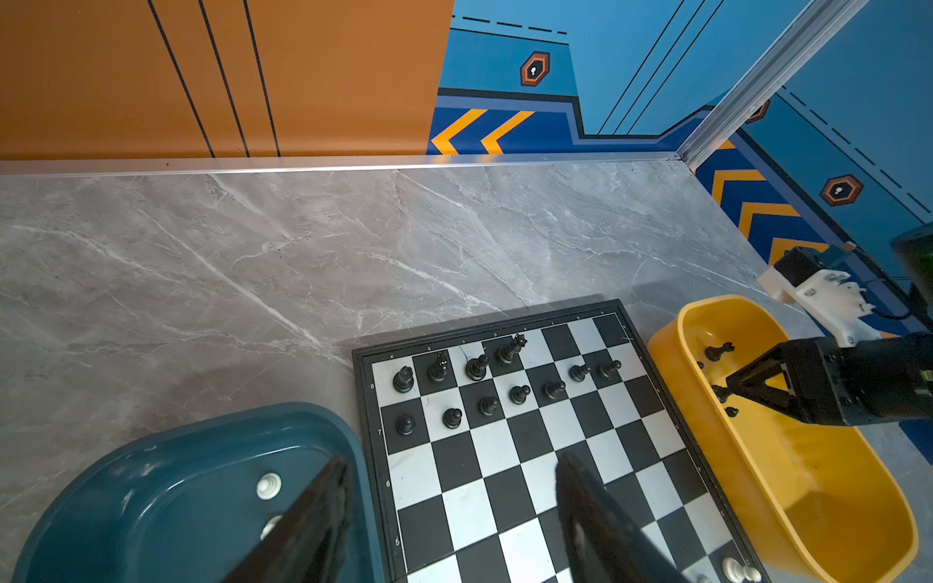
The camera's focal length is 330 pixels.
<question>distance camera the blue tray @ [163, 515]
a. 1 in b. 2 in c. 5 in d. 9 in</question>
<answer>d</answer>
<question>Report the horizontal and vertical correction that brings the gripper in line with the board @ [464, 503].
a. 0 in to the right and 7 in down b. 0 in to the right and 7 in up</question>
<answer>a</answer>
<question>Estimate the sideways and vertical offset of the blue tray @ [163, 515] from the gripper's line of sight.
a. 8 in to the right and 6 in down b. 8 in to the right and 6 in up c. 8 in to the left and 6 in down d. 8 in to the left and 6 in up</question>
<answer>c</answer>
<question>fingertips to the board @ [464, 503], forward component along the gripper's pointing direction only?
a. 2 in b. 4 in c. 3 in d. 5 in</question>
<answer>b</answer>
